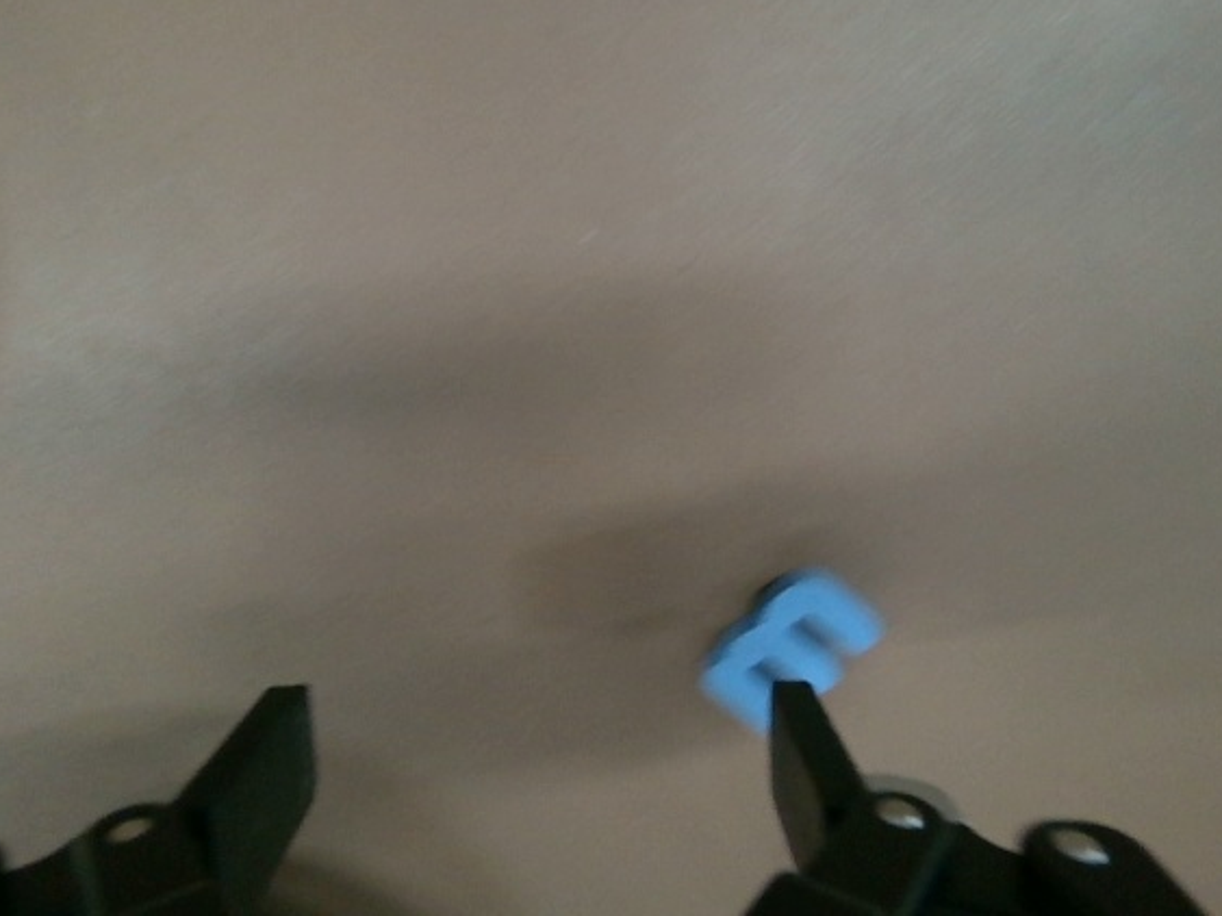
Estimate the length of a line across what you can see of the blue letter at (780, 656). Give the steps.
Physical size ≈ 4.0 cm
Opposite edges: (727, 710), (849, 588)
Apparent size = √((849 − 727)² + (710 − 588)²) = 173 px
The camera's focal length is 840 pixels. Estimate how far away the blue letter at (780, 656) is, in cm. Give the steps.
Depth = focal length × physical size ÷ apparent size = 840 × 4.0 ÷ 173 = 19.4 cm
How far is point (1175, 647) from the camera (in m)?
0.19
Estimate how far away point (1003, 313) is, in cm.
17.9
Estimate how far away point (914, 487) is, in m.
0.19
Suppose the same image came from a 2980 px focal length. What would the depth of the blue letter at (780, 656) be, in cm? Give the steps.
Depth = focal length × physical size ÷ apparent size = 2980 × 4.0 ÷ 173 = 68.9 cm
